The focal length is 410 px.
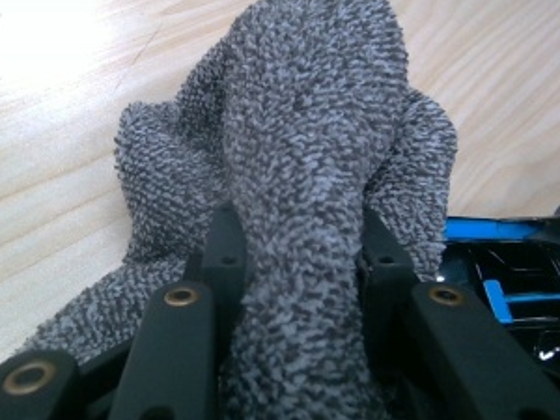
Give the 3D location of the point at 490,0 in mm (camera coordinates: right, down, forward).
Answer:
(136, -137, 272)

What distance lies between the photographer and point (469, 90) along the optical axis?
216 millimetres

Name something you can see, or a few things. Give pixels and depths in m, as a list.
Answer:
- grey terry cloth (314, 124): 0.082 m

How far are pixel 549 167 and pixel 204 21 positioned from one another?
0.178 m

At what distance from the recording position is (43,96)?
14.4 cm

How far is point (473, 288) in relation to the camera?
110 millimetres

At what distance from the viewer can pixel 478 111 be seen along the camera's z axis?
209 mm

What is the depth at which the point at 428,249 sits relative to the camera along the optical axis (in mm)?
96

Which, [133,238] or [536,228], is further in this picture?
[536,228]

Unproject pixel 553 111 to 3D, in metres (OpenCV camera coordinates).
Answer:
(0.146, -0.053, 0.226)

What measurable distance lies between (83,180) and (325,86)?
0.090 metres

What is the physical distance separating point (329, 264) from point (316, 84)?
3.9cm

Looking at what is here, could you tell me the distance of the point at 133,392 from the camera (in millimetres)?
48

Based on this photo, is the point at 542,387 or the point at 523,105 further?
the point at 523,105

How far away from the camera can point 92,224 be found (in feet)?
0.410

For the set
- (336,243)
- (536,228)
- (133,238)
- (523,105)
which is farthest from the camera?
(523,105)

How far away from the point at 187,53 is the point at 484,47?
0.173 meters

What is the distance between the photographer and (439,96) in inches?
8.11
